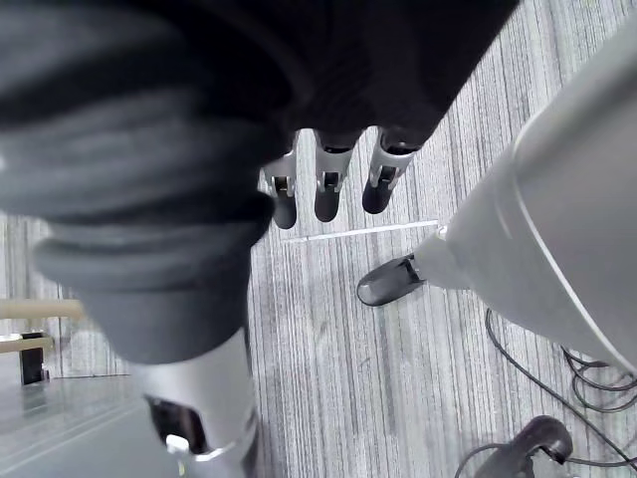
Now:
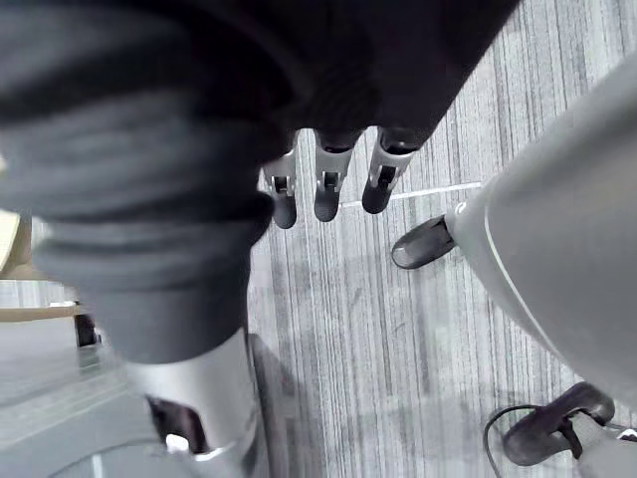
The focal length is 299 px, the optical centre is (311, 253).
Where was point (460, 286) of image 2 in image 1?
[421, 320]
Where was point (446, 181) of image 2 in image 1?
[405, 218]
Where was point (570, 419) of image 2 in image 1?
[531, 458]
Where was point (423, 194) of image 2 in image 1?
[384, 230]
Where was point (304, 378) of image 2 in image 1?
[268, 418]
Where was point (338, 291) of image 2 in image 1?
[304, 324]
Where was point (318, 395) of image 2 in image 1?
[283, 436]
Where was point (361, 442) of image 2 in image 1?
out of view
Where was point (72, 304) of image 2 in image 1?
[19, 337]
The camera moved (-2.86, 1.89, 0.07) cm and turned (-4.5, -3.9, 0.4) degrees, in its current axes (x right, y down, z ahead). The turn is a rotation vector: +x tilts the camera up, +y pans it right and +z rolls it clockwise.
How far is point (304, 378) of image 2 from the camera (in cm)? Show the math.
Match in image 1: (268, 418)
Lens distortion: small
Corrected for the turn = (268, 418) rotated by (4.5, 3.9, -0.4) degrees = (291, 388)
Shift in x = 291 - 304 = -13 px
Pixels from centre = 291 - 311 = -20 px
Depth = (focal length * move right - pixels from centre * move ahead) / shift = (299 * (-2.86) - (-20) * 0.07) / (-13) = (-855.14 - (-1.4)) / (-13) = -853.74 / (-13) = 65.7 cm
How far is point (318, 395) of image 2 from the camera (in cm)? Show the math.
Match in image 1: (283, 436)
Lens distortion: small
Corrected for the turn = (283, 436) rotated by (4.5, 3.9, -0.4) degrees = (305, 405)
Shift in x = 305 - 318 = -13 px
Pixels from centre = 305 - 311 = -6 px
Depth = (focal length * move right - pixels from centre * move ahead) / shift = (299 * (-2.86) - (-6) * 0.07) / (-13) = (-855.14 - (-0.42)) / (-13) = -854.72 / (-13) = 65.7 cm
